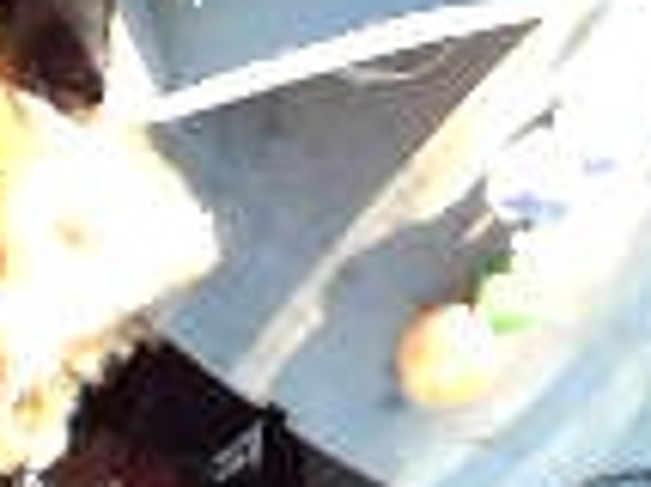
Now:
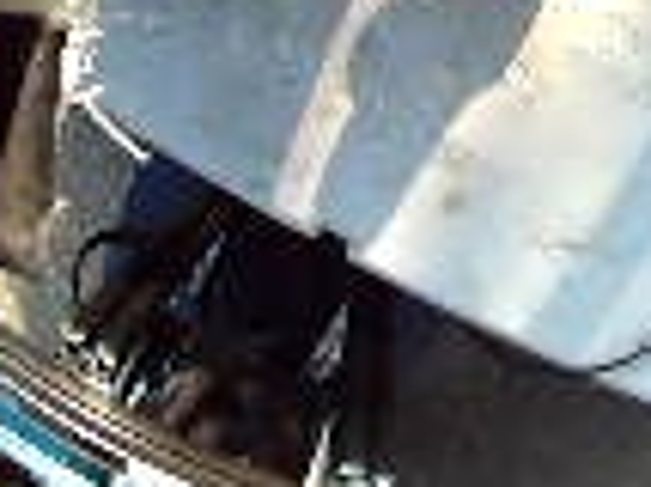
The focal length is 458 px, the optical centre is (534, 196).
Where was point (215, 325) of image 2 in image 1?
[146, 449]
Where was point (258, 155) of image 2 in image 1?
[227, 336]
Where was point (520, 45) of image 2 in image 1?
[479, 294]
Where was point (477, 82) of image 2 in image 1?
[436, 318]
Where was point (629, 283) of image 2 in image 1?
[521, 468]
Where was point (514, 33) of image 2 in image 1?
[477, 283]
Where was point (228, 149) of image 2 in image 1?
[200, 325]
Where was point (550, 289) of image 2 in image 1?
[455, 469]
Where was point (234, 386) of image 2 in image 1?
out of view
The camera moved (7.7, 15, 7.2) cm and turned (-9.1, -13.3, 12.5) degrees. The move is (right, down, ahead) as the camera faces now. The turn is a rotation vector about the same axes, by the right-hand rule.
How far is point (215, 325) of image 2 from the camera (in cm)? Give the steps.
Match in image 1: (146, 449)
Lens distortion: too large to triangulate
Depth by eye ≈ 47.3 cm
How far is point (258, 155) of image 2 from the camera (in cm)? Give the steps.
Match in image 1: (227, 336)
Lens distortion: too large to triangulate
Depth by eye ≈ 36.3 cm
